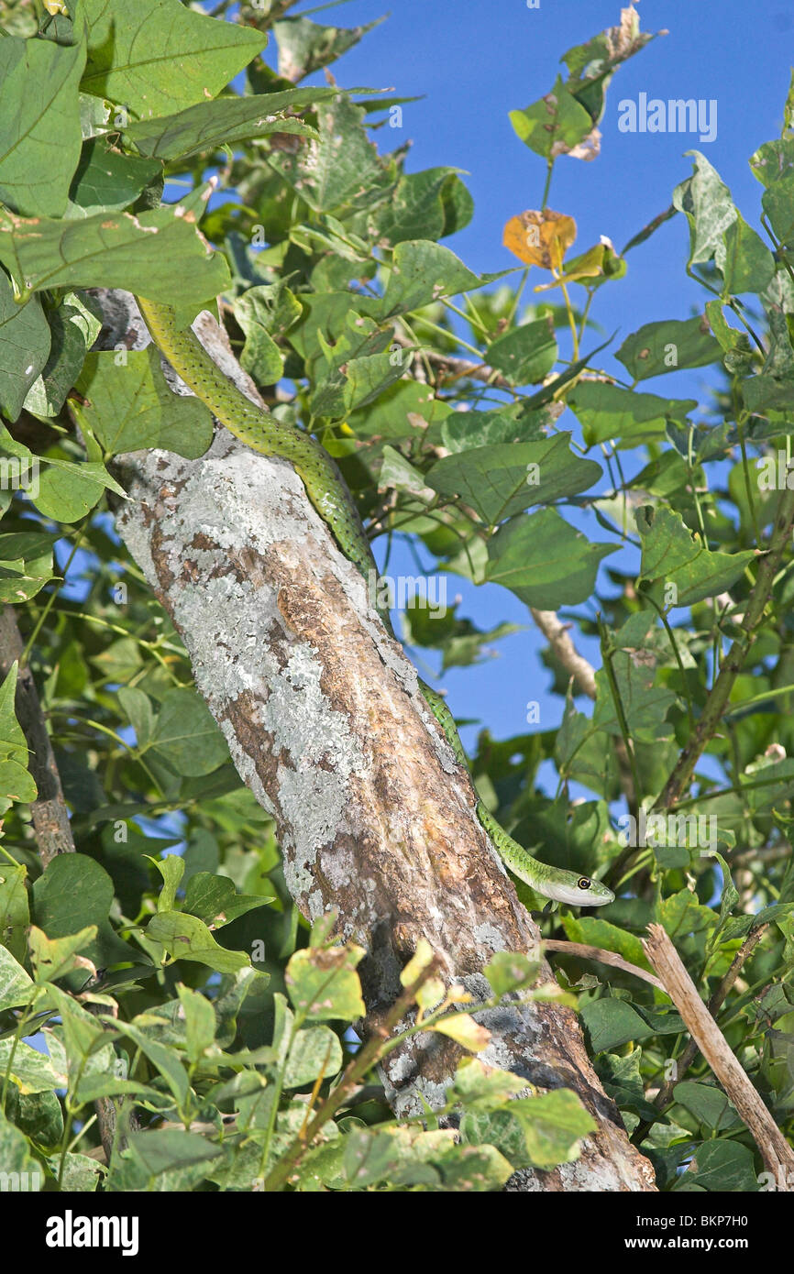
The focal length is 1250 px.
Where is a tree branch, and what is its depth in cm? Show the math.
Pixel: (350, 764)
Opposite edges: (115, 293), (580, 1185)
Size in pixels = √((580 - 115)² + (1185 - 293)²) = 1006 px
Physical size ≈ 62.0 cm
Depth = focal length × physical size / size in pixels = 1250 × 62.0 / 1006 = 77.0 cm
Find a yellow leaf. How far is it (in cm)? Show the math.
Pixel: (541, 237)
Opposite edges: (503, 237), (575, 237)
Size in pixels = 575 - 503 = 72 px
Physical size ≈ 5.8 cm
Depth = focal length × physical size / size in pixels = 1250 × 5.8 / 72 = 100.7 cm
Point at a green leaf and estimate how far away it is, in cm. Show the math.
Pixel: (223, 124)
Opposite edges: (126, 141), (338, 91)
Size in pixels = √((338 - 126)² + (141 - 91)²) = 218 px
Physical size ≈ 12.5 cm
Depth = focal length × physical size / size in pixels = 1250 × 12.5 / 218 = 71.7 cm
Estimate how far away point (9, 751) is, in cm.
71.6
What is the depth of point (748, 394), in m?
0.883
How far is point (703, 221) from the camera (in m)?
0.893
